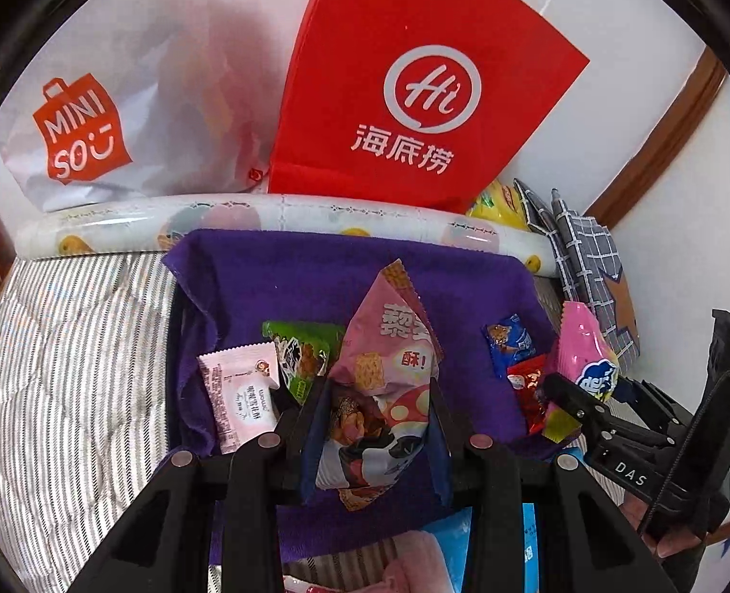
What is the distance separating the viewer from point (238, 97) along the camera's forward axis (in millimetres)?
207

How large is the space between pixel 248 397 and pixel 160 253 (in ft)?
0.498

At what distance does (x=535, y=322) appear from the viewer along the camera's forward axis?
279mm

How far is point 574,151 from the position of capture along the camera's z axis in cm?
39.6

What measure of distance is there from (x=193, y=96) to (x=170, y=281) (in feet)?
0.466

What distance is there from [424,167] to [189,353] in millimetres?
252

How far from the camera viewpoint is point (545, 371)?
0.605 ft

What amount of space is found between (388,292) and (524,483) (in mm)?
85

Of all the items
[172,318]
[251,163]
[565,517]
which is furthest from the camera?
[251,163]

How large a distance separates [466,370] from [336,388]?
16.3cm

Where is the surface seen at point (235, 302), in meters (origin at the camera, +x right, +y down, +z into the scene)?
(-0.095, 0.004, 0.202)

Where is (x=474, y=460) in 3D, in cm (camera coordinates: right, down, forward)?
(2.9, 4.3, 6.6)

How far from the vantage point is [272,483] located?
0.061m

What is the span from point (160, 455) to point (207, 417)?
4.9cm

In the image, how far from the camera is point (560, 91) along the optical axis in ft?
0.584

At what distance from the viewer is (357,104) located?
201mm

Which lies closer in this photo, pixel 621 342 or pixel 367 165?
pixel 367 165

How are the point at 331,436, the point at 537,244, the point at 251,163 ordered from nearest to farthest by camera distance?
the point at 331,436
the point at 251,163
the point at 537,244

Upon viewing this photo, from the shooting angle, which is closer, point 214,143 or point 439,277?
point 214,143

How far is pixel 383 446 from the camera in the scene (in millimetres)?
91

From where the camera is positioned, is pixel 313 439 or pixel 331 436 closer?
pixel 313 439

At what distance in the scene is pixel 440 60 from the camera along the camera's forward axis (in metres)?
0.171

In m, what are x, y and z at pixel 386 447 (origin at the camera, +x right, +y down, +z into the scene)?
(0.007, 0.051, 0.091)
